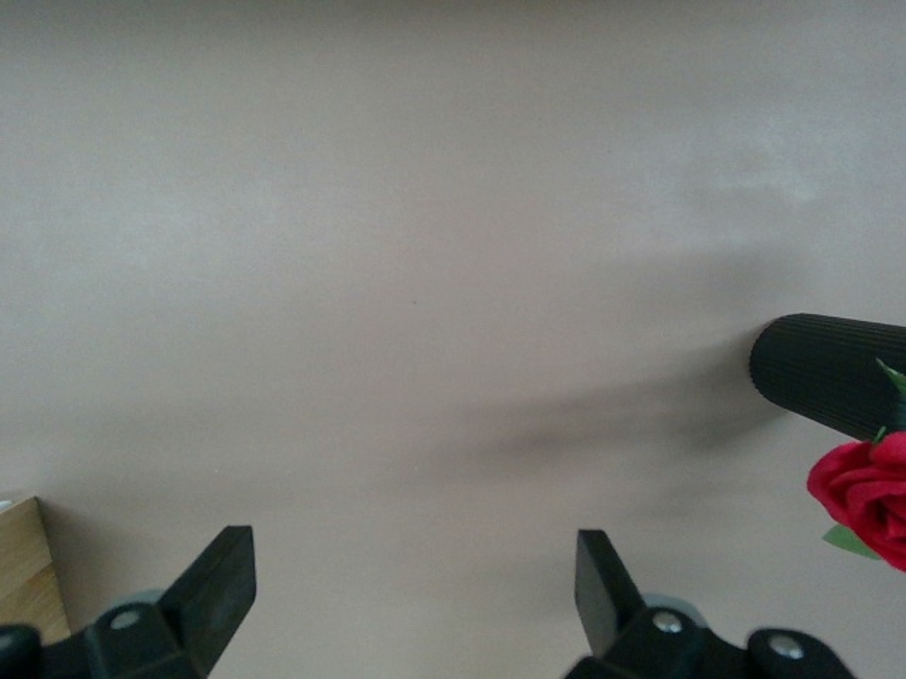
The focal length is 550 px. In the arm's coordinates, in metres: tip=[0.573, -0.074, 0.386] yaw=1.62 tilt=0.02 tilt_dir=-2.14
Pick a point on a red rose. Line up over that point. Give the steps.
Red rose: pixel (857, 480)
Where the gripper would land: (448, 359)
Gap right in the picture ≈ 0.174 m
Gap up in the picture ≈ -0.007 m
Picture right, in the arm's axes = (cos(yaw), sin(yaw)) = (cos(1.62), sin(1.62)) = (-0.049, 0.999)
Picture up, in the arm's axes = (-sin(yaw), cos(yaw)) = (-0.999, -0.049)
Move = gap right × picture right + gap up × picture up = 0.174 × (-0.049, 0.999) + (-0.007) × (-0.999, -0.049) = (-0.002, 0.174) m
Target = tip + move = (0.573, -0.074) + (-0.002, 0.174) = (0.571, 0.100) m
Length of the move = √((-0.002)² + 0.174²) = 0.174 m
Lined up before moving (within 0.02 m)? 0.174 ≥ 0.02, so no
